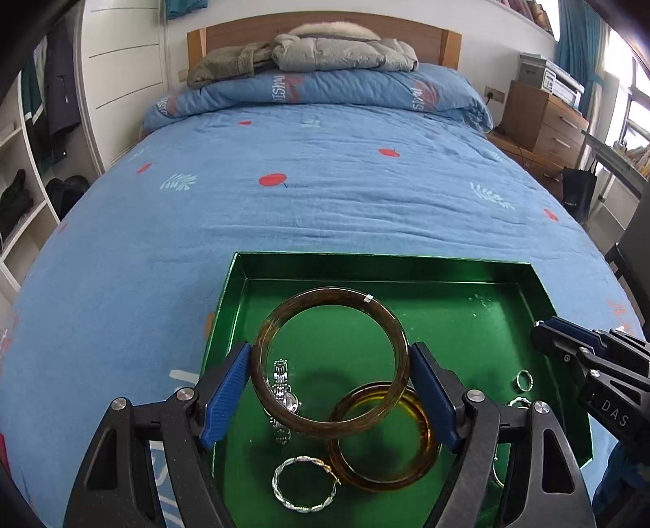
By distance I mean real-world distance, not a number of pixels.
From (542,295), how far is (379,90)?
941 mm

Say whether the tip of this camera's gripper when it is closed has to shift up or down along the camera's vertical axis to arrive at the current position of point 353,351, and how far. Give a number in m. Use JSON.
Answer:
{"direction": "down", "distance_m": 0.023}

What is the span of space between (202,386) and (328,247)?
0.660 ft

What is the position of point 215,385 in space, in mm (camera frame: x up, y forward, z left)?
(-40, 79, 42)

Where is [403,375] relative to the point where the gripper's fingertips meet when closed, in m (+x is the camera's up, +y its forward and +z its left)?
(-0.010, -0.026, -0.033)

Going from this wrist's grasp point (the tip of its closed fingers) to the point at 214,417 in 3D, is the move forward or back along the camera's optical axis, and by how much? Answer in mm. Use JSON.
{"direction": "back", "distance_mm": 63}

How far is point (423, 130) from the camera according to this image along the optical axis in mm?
632

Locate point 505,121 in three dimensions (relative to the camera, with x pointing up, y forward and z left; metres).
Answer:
(1.066, 1.148, -1.199)

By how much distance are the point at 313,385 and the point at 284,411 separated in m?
0.072

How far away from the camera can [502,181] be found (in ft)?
1.470

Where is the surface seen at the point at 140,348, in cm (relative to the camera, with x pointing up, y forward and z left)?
(-6.4, 17.0, 17.0)

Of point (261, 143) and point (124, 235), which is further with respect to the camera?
point (261, 143)

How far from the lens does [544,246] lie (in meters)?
0.297

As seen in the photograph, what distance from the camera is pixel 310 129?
546 mm

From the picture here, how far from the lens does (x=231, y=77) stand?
70.4 centimetres

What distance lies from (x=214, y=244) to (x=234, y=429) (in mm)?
193

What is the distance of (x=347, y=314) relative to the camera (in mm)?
206

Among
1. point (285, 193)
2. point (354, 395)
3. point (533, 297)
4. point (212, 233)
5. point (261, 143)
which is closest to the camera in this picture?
point (354, 395)

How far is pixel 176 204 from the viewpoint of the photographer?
0.316 meters

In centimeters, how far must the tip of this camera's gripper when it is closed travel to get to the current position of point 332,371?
5.5

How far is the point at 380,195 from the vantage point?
0.338 meters

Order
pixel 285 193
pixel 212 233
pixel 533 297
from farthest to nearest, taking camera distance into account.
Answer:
pixel 285 193
pixel 212 233
pixel 533 297

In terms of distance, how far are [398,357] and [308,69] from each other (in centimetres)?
103.3

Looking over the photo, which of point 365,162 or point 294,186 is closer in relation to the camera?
point 294,186

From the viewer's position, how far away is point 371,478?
0.395 feet

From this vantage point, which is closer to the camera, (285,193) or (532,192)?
(285,193)

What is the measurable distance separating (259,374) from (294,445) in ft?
0.234
